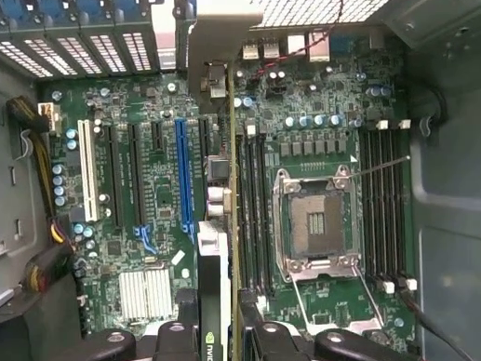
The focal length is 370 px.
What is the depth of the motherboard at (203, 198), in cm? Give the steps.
Actual size ≈ 31.6 cm
Edges: (55, 204), (408, 192)
Apparent size = √((408 - 55)² + (204 - 192)²) = 353 px
Distance = focal length · actual size / apparent size = 370 · 31.6 / 353 = 33.1 cm
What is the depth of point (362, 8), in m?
0.26
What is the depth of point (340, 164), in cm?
32.9
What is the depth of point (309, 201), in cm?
32.7
